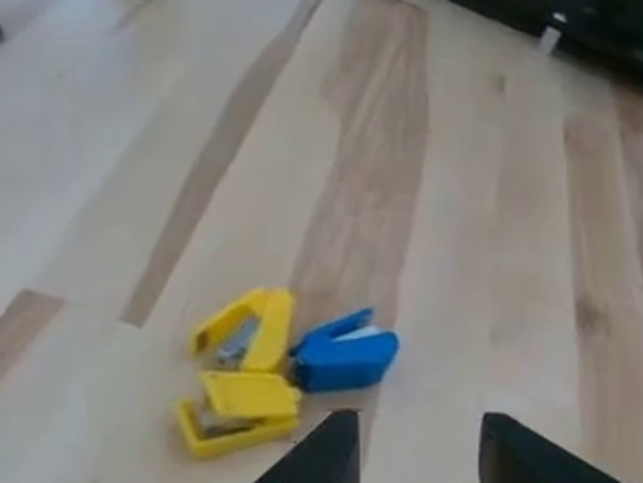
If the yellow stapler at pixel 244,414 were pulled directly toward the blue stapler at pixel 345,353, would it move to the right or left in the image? right
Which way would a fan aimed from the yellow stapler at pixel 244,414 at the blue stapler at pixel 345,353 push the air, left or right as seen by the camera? right
